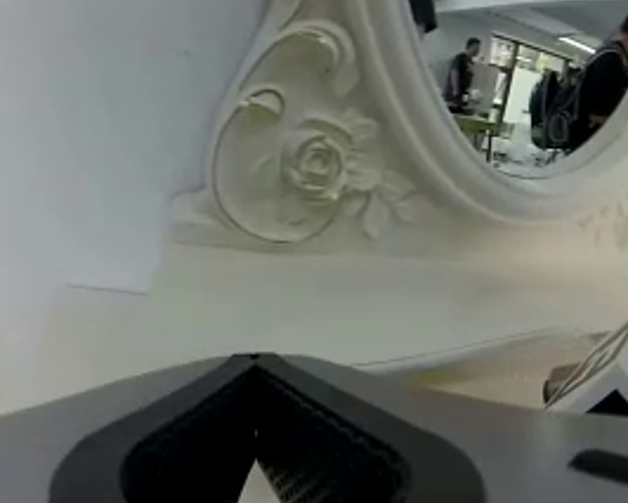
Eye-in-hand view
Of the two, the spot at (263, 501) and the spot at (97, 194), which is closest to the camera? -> spot at (263, 501)
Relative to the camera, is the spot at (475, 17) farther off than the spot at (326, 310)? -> yes
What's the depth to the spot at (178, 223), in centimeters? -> 29.7
